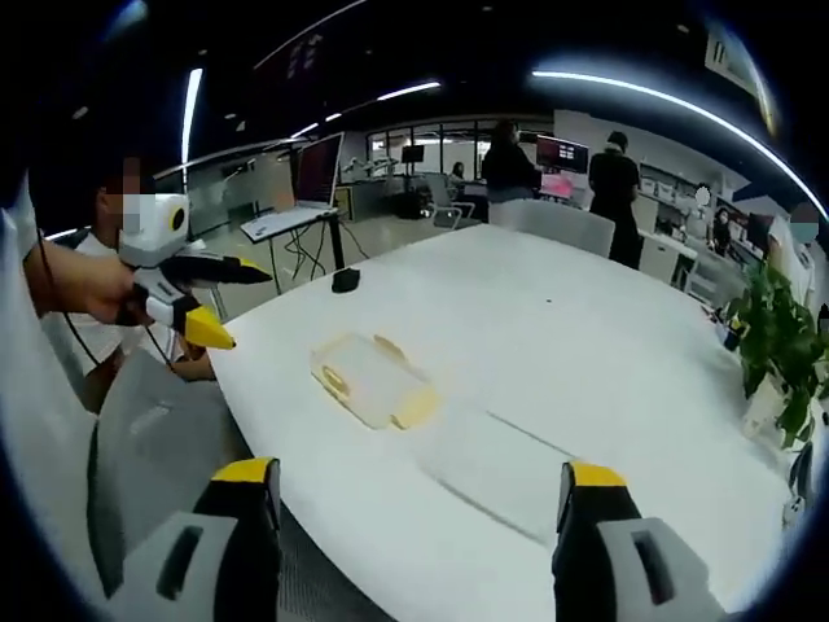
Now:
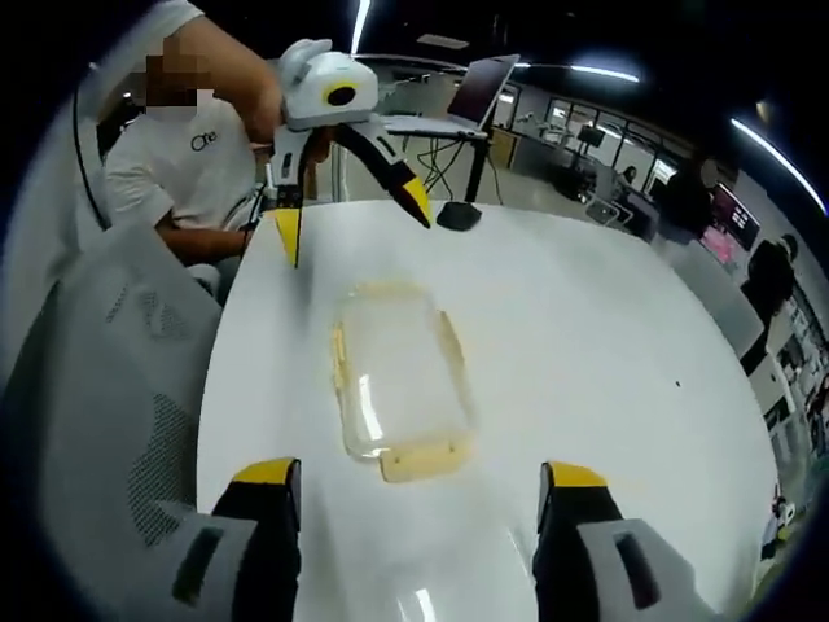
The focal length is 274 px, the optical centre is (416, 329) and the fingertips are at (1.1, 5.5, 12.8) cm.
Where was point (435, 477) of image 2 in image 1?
[428, 417]
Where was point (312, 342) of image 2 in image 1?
[309, 389]
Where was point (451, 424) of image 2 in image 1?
[418, 388]
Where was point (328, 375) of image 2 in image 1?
[331, 400]
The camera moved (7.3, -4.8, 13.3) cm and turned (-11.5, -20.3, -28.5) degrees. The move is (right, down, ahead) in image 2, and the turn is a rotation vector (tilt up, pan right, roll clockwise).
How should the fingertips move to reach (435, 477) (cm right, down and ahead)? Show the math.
Same point in image 1: (428, 417)
Lens distortion: too large to triangulate
Depth by eye ≈ 18.1 cm
Right of the camera ≈ 1.4 cm
Down from the camera ≈ 10.9 cm
Offset = (right, down, depth) − fingertips = (1.4, 10.9, 18.1) − (1.1, 5.5, 12.8) = (0.3, 5.4, 5.3) cm
Would closing now pinch that exact spot? no
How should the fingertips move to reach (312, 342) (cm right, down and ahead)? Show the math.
Same point in image 1: (309, 389)
Lens distortion: too large to triangulate
Depth by eye ≈ 24.7 cm
Right of the camera ≈ -9.9 cm
Down from the camera ≈ 1.2 cm
Offset = (right, down, depth) − fingertips = (-9.9, 1.2, 24.7) − (1.1, 5.5, 12.8) = (-11.0, -4.3, 11.9) cm
Would closing now pinch that exact spot? no
